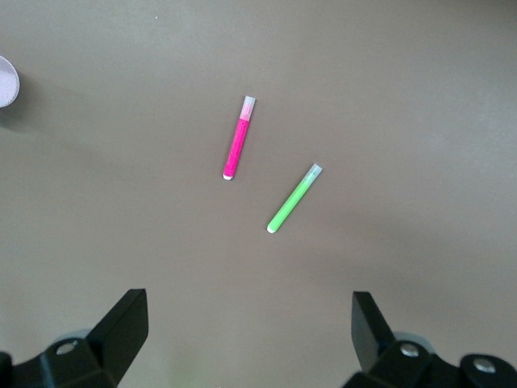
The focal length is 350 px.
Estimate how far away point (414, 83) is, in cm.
52.1
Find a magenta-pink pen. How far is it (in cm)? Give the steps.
Location: (237, 139)
Edge pixels: (227, 179), (250, 98)
Apparent span = √((250 − 227)² + (179 − 98)²) = 84 px
Physical span ≈ 13.1 cm
Distance = focal length × physical span ÷ apparent span = 350 × 13.1 ÷ 84 = 54.6 cm
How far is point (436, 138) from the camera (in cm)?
53.5
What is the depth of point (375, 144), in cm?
54.0
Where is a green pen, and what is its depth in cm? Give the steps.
Location: (293, 198)
Edge pixels: (268, 232), (319, 165)
Apparent span = √((319 − 268)² + (232 − 165)²) = 84 px
Physical span ≈ 13.4 cm
Distance = focal length × physical span ÷ apparent span = 350 × 13.4 ÷ 84 = 55.8 cm
